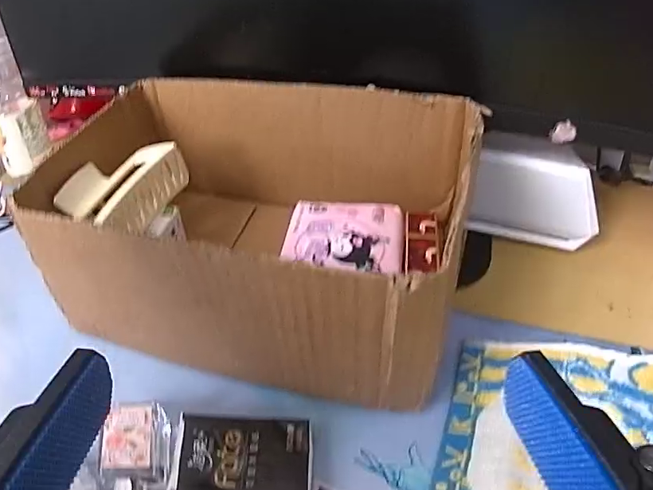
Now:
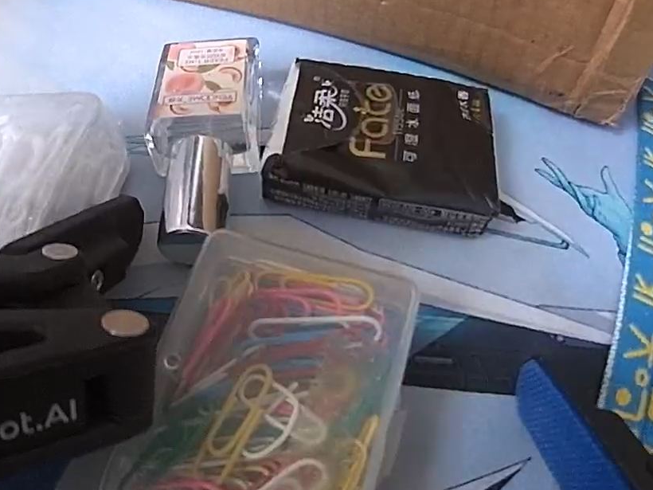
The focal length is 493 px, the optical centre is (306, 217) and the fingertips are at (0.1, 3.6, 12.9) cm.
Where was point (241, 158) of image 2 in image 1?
[154, 485]
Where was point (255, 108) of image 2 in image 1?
[158, 457]
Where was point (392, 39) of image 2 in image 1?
[248, 379]
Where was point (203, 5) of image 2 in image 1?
[124, 347]
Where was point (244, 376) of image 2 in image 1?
out of view
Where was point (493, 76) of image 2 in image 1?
[320, 396]
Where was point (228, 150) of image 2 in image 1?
[146, 482]
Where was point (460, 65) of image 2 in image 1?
[297, 391]
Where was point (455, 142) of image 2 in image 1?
[280, 469]
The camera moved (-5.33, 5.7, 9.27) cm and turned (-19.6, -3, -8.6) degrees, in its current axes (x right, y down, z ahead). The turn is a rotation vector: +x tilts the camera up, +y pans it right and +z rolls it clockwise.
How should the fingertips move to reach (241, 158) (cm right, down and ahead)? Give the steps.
Match in image 1: (154, 485)
Lens distortion: too large to triangulate
Depth ≈ 13.5 cm
Right of the camera = (x − centre x) × depth / focal length = (241 − 306) × 13.5 / 493 = -1.8 cm
Down from the camera = (y − centre y) × depth / focal length = (158 − 217) × 13.5 / 493 = -1.6 cm
Offset = (right, down, depth) − fingertips = (-1.8, -1.6, 13.5) − (0.1, 3.6, 12.9) = (-1.9, -5.2, 0.6) cm
Between the fingers? no
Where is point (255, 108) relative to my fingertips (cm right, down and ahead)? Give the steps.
Match in image 1: (158, 457)
Lens distortion: too large to triangulate
Depth ≈ 13.9 cm
Right of the camera = (x − centre x) × depth / focal length = (255 − 306) × 13.9 / 493 = -1.4 cm
Down from the camera = (y − centre y) × depth / focal length = (108 − 217) × 13.9 / 493 = -3.1 cm
Offset = (right, down, depth) − fingertips = (-1.4, -3.1, 13.9) − (0.1, 3.6, 12.9) = (-1.5, -6.7, 1.0) cm
Between the fingers? no
